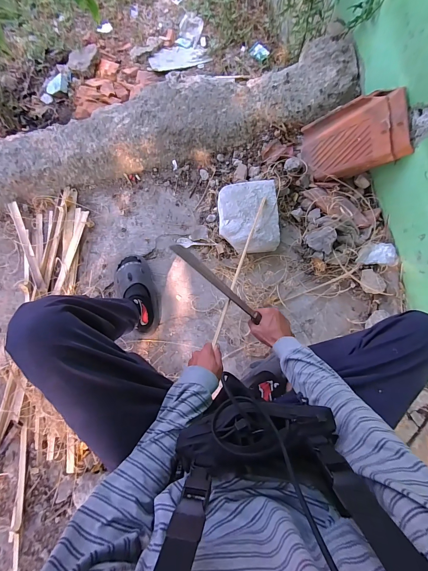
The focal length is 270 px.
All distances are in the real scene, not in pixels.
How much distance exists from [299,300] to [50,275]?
88.9 cm

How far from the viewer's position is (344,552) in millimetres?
304

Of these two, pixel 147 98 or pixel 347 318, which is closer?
pixel 347 318

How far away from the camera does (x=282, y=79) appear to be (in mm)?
984

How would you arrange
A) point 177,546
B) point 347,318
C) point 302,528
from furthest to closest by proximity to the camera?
point 347,318 → point 302,528 → point 177,546

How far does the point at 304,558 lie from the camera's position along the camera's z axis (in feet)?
0.895

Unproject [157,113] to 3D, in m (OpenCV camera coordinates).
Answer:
(-0.214, -0.650, 0.985)

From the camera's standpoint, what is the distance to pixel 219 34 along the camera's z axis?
1.567 metres

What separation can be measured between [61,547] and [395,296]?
1.001 metres

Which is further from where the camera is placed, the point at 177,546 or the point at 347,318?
the point at 347,318

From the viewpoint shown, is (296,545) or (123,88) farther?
(123,88)

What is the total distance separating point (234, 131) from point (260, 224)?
40.1 cm

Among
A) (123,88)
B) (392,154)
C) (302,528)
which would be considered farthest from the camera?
(123,88)

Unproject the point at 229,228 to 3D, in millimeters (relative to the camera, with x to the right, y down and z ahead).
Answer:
(49, -192, 888)

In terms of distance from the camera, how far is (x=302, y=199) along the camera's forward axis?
98.0 centimetres

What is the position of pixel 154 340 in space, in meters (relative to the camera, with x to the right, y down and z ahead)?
(-0.205, 0.189, 0.911)

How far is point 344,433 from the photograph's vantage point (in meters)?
0.442

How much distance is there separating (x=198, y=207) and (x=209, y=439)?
2.676ft

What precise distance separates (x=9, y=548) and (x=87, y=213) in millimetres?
1109

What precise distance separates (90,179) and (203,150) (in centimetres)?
44.8

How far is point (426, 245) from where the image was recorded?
77.9 cm

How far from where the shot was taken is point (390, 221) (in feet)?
2.941

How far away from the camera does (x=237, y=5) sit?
1.589 meters
